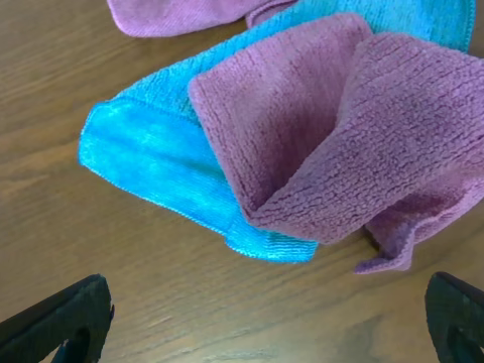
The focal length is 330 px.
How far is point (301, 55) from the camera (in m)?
0.197
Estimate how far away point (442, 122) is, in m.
0.141
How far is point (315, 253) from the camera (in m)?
0.218
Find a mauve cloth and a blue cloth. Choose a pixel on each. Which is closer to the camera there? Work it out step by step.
Mauve cloth: pixel (370, 137), depth ≈ 14.6 cm
Blue cloth: pixel (143, 149), depth ≈ 24.1 cm
Compare the depths: 14.6 < 24.1
Closer: mauve cloth
